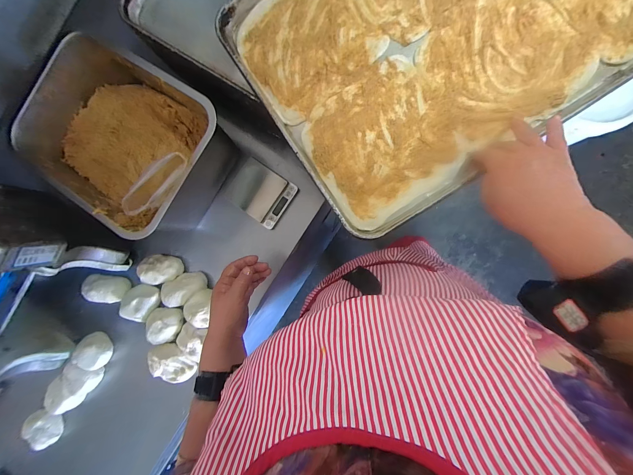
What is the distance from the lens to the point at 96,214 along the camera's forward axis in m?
0.440

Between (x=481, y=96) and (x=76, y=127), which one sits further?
(x=76, y=127)

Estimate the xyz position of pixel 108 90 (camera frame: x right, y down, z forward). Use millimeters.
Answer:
(-438, -309, 568)

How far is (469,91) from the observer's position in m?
0.360

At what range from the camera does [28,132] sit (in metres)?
0.458

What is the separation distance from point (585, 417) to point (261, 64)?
49.8cm

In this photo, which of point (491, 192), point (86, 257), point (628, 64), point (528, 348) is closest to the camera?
point (528, 348)

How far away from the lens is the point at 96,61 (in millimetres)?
558

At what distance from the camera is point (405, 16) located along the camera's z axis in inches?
14.81

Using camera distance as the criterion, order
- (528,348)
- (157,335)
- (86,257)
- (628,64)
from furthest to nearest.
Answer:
(157,335), (86,257), (628,64), (528,348)

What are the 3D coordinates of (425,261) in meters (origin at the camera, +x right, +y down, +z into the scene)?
(0.163, 0.036, 0.403)

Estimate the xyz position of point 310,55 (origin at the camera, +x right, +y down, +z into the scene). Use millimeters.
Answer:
(-8, -265, 393)

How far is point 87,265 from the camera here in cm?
49.7

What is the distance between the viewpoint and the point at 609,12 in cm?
34.3

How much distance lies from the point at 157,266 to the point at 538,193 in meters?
0.623

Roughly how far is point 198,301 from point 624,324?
1.964 ft

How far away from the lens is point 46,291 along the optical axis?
0.533m

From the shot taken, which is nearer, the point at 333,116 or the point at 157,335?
the point at 333,116

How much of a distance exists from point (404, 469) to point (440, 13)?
50.4 cm

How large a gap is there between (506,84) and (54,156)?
77.1 centimetres

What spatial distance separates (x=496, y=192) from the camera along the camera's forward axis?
284 millimetres

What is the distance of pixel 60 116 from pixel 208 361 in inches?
21.85

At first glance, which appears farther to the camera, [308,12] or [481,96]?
[308,12]
